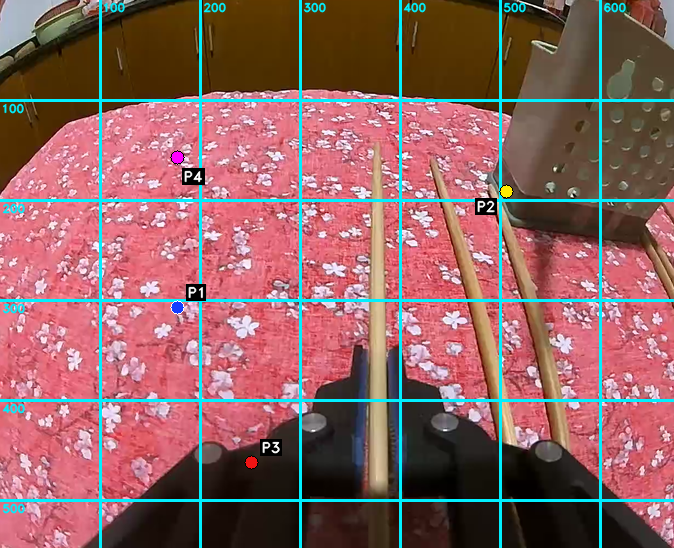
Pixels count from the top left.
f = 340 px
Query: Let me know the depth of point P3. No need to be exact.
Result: 7 cm from the camera.
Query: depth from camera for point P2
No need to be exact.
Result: Point P2 sits about 19 cm away.
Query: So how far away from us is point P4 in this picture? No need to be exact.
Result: The depth is 22 cm.
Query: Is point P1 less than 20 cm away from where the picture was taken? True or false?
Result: True
